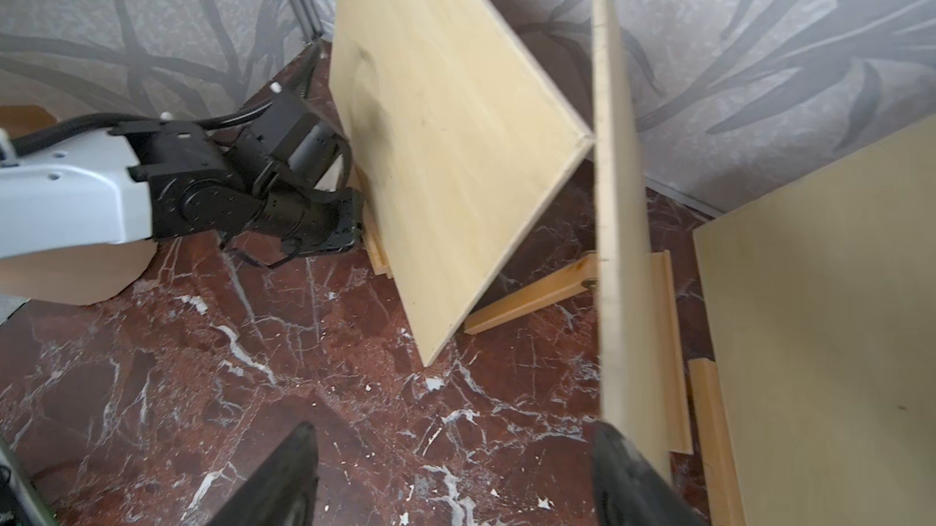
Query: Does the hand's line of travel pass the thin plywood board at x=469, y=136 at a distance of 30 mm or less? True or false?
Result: true
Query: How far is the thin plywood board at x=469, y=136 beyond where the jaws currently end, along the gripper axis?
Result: 21.1 cm
